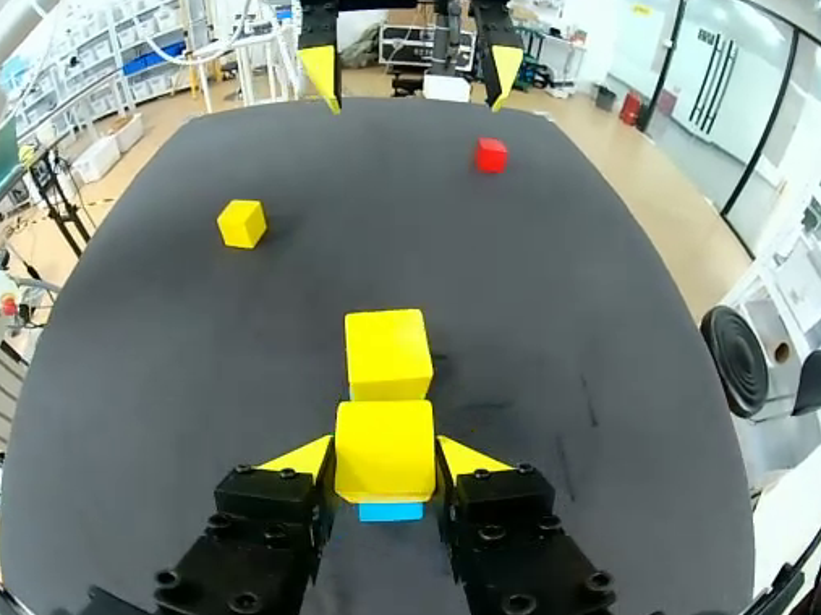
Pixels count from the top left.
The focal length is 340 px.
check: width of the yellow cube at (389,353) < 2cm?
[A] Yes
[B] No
B
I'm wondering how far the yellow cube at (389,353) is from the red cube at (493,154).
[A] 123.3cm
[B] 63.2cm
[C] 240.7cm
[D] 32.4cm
D
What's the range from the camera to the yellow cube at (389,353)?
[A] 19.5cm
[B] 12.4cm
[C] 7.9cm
B
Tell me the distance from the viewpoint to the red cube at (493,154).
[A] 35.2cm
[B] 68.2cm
A
